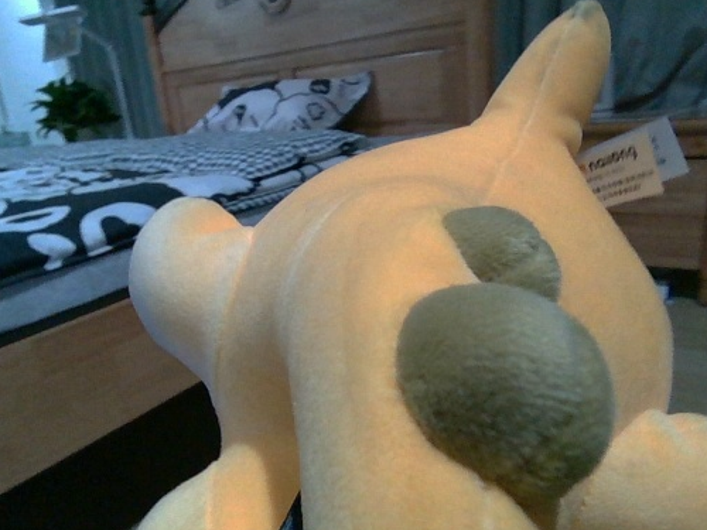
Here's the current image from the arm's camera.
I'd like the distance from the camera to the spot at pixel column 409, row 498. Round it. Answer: 0.06 m, roughly.
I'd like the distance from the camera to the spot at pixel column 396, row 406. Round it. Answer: 0.06 m, roughly.
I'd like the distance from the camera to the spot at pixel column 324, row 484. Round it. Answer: 0.06 m, roughly.
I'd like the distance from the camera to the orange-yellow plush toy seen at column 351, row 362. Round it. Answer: 0.07 m, roughly.
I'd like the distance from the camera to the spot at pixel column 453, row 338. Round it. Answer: 0.06 m, roughly.
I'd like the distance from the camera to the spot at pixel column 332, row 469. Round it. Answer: 0.06 m, roughly.
